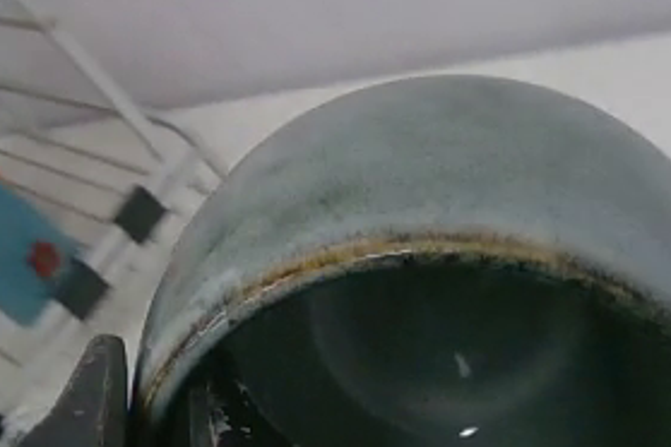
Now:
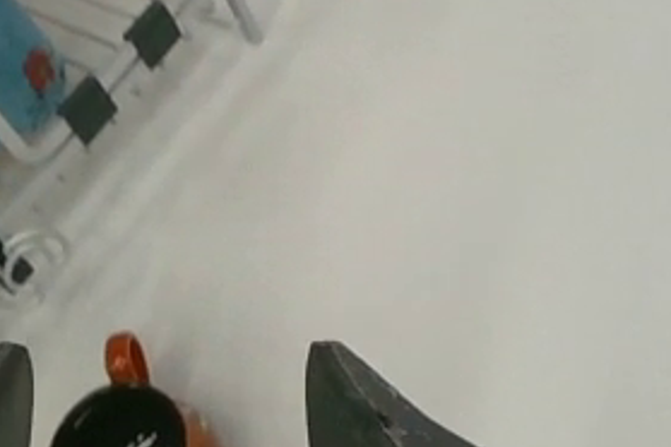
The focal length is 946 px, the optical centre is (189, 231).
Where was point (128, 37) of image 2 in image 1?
[116, 220]
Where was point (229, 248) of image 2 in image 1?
hidden
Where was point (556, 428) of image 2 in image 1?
out of view
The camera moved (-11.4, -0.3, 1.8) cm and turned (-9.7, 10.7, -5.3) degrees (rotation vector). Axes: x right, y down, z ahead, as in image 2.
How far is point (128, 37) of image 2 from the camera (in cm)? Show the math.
In image 1: (116, 220)
Lens distortion: small
Without the rotation = (116, 220) rotated by (9.7, -10.7, 5.3) degrees = (-60, 39)
Shift in x = -60 - 128 = -188 px
Pixels from centre = -60 - 189 = -249 px
Depth = (focal length × move right - pixels from centre × move ahead) / shift = (946 × (-11.4) - (-249) × 1.8) / (-188) = (-10784.4 - (-448.2)) / (-188) = -10336.2 / (-188) = 55.0 cm
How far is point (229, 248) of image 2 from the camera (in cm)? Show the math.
In image 1: hidden, so can't triangulate
Depth by eye ≈ 54.2 cm
